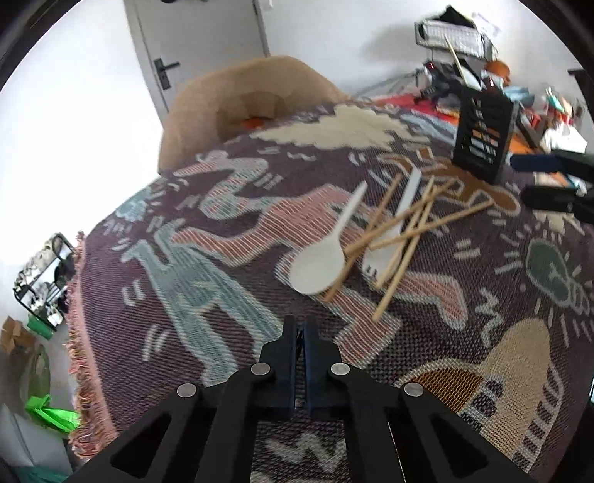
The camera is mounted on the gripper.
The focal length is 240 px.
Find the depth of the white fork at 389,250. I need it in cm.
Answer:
17.5 cm
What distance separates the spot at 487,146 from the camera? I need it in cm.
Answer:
21.0 cm
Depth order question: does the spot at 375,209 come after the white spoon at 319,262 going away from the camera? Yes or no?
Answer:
yes
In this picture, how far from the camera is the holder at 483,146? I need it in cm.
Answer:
21.6 cm
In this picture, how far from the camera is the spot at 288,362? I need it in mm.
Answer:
80 mm
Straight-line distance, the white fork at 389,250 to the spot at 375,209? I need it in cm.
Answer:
6.3 cm
